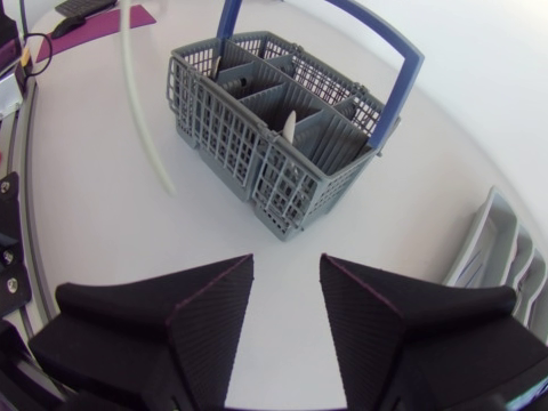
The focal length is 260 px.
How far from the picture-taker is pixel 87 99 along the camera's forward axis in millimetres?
323

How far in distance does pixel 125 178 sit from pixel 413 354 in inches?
12.35

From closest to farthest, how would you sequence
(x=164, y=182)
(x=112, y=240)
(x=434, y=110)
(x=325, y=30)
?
1. (x=112, y=240)
2. (x=164, y=182)
3. (x=434, y=110)
4. (x=325, y=30)

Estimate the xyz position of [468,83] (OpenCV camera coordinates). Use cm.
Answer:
(51.4, -31.9, 48.9)

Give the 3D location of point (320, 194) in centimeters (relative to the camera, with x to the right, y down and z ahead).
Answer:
(3.5, -0.8, 19.5)

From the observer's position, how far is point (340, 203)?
1.046ft

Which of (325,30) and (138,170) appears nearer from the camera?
(138,170)

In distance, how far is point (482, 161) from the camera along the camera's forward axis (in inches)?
19.59

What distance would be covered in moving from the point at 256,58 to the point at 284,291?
0.799ft

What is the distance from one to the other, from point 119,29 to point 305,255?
0.694 meters

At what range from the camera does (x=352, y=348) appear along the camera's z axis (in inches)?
2.73

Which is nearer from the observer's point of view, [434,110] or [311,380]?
[311,380]

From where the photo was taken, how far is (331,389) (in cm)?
19.9

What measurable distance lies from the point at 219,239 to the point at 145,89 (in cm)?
28.8

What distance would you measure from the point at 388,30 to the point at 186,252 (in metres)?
0.260

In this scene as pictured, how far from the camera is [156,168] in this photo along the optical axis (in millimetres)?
286

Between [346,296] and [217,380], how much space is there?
1.93 inches

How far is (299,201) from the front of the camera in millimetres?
207

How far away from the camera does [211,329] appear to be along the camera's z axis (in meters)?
0.063

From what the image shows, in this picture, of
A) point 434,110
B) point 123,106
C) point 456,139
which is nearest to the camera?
point 123,106

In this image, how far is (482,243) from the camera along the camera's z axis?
34.0cm

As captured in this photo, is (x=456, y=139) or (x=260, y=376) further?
(x=456, y=139)

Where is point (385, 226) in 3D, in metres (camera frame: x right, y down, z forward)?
(0.144, 0.029, 0.315)
